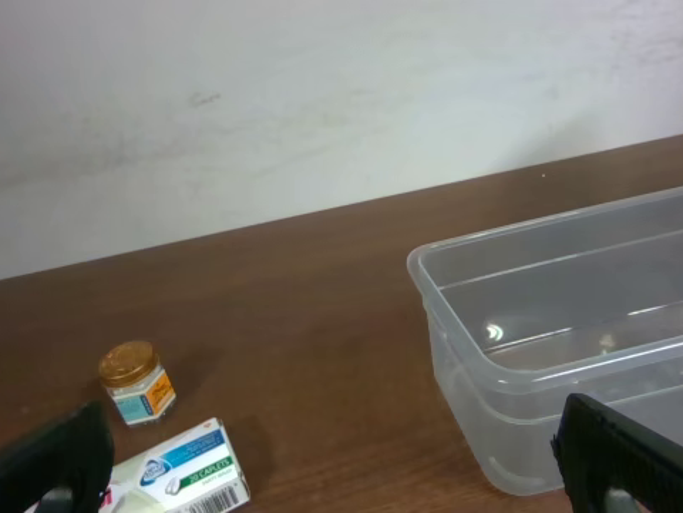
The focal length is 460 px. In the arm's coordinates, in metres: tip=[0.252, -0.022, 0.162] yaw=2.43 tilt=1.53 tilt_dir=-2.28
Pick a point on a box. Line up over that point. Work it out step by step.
Box: pixel (174, 470)
Spot straight below the gripper: below the picture
Offset right in the picture ≈ -0.114 m
Offset up in the picture ≈ 0.102 m
Picture right, in the arm's axes = (cos(yaw), sin(yaw)) = (cos(2.43), sin(2.43)) = (-0.757, 0.653)
Picture up, in the arm's axes = (-sin(yaw), cos(yaw)) = (-0.653, -0.757)
Move = offset right · picture right + offset up · picture up = -0.114 · (-0.757, 0.653) + 0.102 · (-0.653, -0.757) = (0.020, -0.152) m
Target = tip + move = (0.252, -0.022) + (0.020, -0.152) = (0.272, -0.174) m
Distance to move = √(0.020² + (-0.152)²) = 0.153 m
Lined up before moving (within 0.02 m)? 0.153 ≥ 0.02, so no
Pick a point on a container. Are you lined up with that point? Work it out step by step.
Container: pixel (508, 415)
Spot straight below the gripper: below the picture
Offset right in the picture ≈ 0.065 m
Offset up in the picture ≈ 0.082 m
Picture right, in the arm's axes = (cos(yaw), sin(yaw)) = (cos(2.43), sin(2.43)) = (-0.757, 0.653)
Picture up, in the arm's axes = (-sin(yaw), cos(yaw)) = (-0.653, -0.757)
Move = offset right · picture right + offset up · picture up = 0.065 · (-0.757, 0.653) + 0.082 · (-0.653, -0.757) = (-0.103, -0.020) m
Target = tip + move = (0.252, -0.022) + (-0.103, -0.020) = (0.149, -0.042) m
Distance to move = √((-0.103)² + (-0.020)²) = 0.105 m
Lined up (within 0.02 m)? 0.105 ≥ 0.02, so no
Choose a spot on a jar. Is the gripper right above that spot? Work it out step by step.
Jar: pixel (135, 384)
Spot straight below the gripper: below the picture
Offset right in the picture ≈ -0.159 m
Offset up in the picture ≈ 0.167 m
Picture right, in the arm's axes = (cos(yaw), sin(yaw)) = (cos(2.43), sin(2.43)) = (-0.757, 0.653)
Picture up, in the arm's axes = (-sin(yaw), cos(yaw)) = (-0.653, -0.757)
Move = offset right · picture right + offset up · picture up = -0.159 · (-0.757, 0.653) + 0.167 · (-0.653, -0.757) = (0.011, -0.230) m
Target = tip + move = (0.252, -0.022) + (0.011, -0.230) = (0.263, -0.252) m
Distance to move = √(0.011² + (-0.230)²) = 0.230 m
Lined up (within 0.02 m)? 0.230 ≥ 0.02, so no
